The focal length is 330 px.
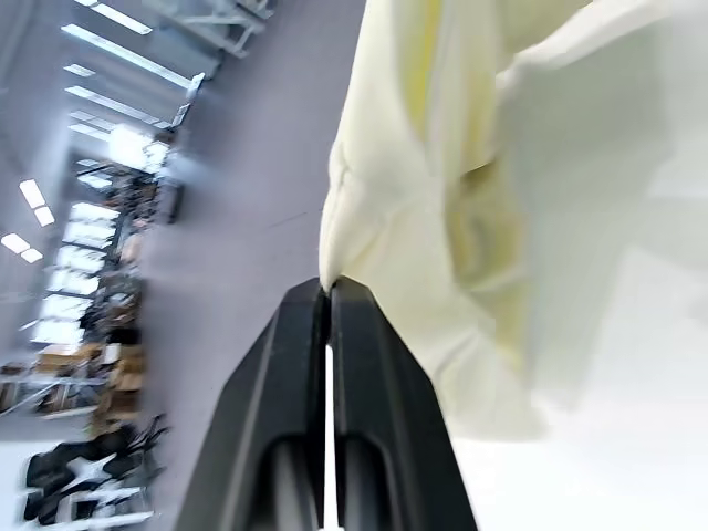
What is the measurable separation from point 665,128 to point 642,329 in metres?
0.13

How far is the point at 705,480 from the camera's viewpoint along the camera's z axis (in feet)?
0.55

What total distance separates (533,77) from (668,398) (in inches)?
11.03

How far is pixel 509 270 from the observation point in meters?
0.26

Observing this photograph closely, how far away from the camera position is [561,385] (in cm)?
22.9

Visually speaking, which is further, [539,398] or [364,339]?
[539,398]

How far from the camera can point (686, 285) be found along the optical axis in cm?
19.3

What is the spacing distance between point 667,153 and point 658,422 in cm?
16.8

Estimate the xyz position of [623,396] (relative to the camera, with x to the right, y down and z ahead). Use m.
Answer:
(0.164, 0.070, 0.204)

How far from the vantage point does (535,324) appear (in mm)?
247

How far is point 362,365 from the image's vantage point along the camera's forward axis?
0.201 feet

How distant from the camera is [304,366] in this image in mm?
61

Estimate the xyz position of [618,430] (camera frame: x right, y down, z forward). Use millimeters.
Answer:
(160, 90, 202)

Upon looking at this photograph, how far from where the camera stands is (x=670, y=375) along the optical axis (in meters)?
0.19

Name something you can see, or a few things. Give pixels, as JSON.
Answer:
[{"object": "cloth", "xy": [443, 178]}]

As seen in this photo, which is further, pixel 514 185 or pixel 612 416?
pixel 514 185

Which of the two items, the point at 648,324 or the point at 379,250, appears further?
the point at 648,324

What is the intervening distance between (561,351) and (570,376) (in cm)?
1.7
